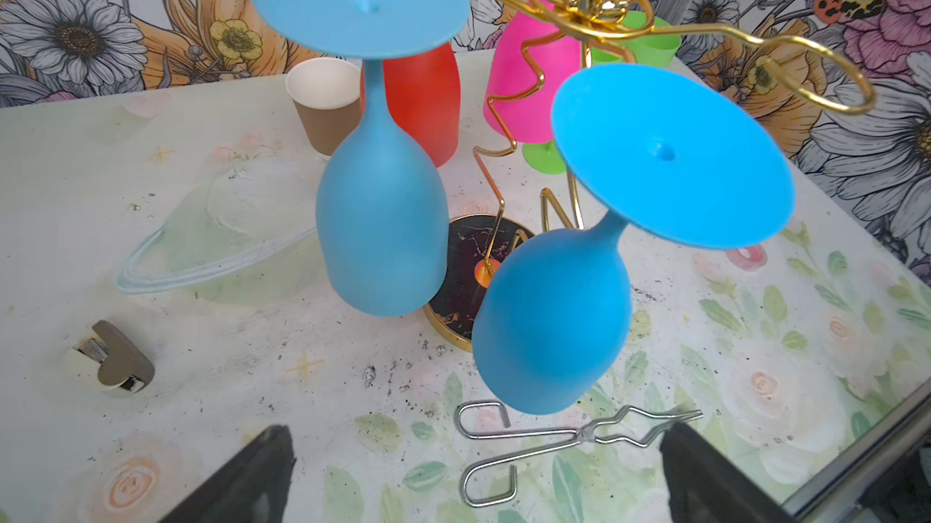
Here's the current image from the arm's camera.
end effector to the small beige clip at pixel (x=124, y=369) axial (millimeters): 173
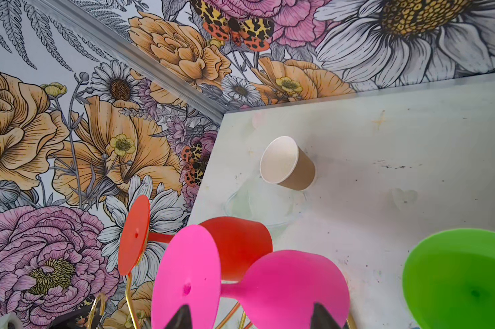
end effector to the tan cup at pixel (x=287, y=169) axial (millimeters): 309
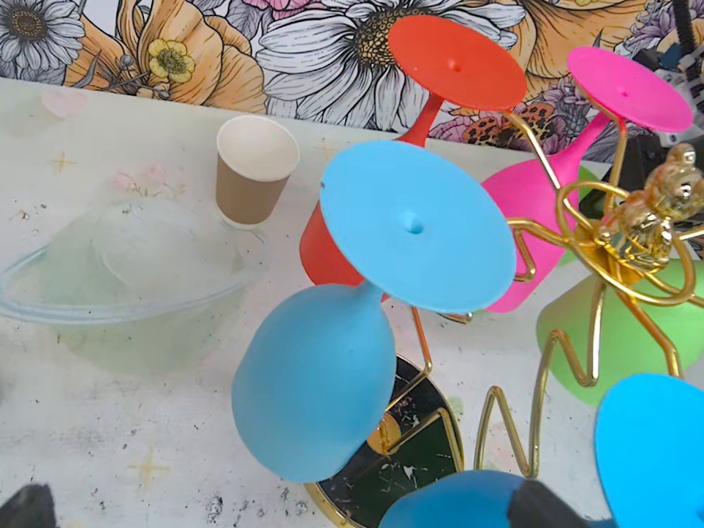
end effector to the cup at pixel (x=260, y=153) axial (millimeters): 427
